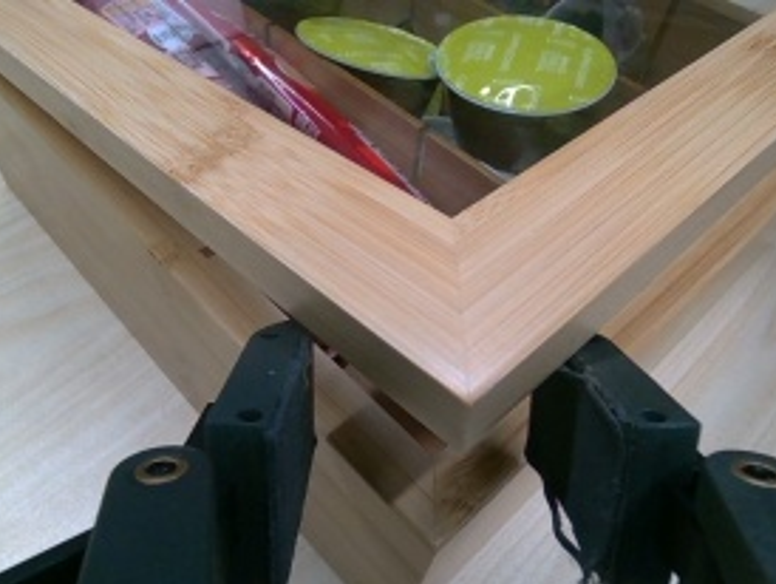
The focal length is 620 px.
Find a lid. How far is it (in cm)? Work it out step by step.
Pixel: (525, 63)
Opposite edges: (437, 66), (615, 66)
Span in the image = 615 - 437 = 178 px
True span ≈ 5.3 cm
Depth = focal length * true span / span in the image = 620 * 5.3 / 178 = 18.5 cm
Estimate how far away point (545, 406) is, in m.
0.089
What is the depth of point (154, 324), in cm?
17.6
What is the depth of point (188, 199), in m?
0.099
